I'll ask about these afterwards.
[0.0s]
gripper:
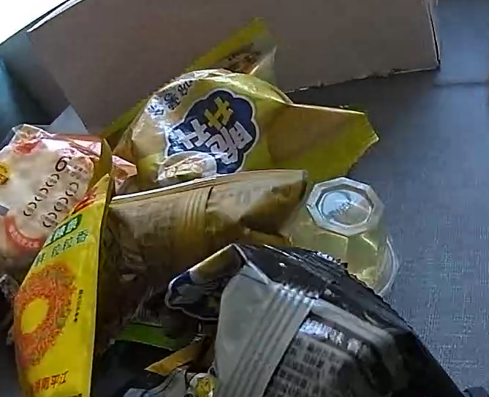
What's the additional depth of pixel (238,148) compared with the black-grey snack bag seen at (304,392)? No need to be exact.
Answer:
9 cm
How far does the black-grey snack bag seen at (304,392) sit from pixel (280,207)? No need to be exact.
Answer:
6 cm
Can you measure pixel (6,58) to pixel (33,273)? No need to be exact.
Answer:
72 cm
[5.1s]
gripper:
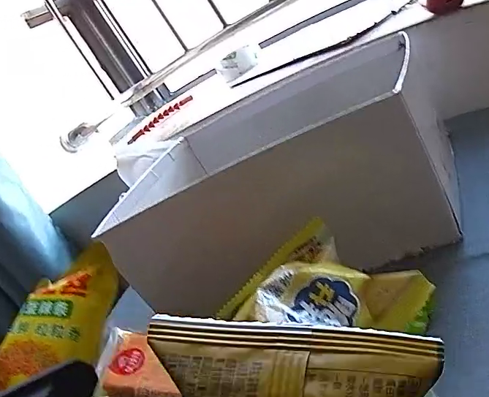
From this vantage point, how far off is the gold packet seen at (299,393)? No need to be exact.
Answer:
9 cm
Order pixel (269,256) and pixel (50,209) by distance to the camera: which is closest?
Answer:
Pixel (269,256)
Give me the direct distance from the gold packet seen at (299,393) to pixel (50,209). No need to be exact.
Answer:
86 cm
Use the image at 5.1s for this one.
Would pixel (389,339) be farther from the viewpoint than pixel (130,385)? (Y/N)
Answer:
N
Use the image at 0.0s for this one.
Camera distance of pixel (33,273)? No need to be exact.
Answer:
17 cm
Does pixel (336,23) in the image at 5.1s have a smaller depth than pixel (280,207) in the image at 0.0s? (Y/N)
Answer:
N
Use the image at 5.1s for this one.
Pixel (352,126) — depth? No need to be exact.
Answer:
28 cm
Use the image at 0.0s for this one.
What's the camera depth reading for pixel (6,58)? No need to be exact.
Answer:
72 cm
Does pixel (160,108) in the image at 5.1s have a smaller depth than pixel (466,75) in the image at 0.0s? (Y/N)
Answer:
N
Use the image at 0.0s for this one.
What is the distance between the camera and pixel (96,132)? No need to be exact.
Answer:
38 cm
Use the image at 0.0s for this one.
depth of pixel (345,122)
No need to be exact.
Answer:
17 cm
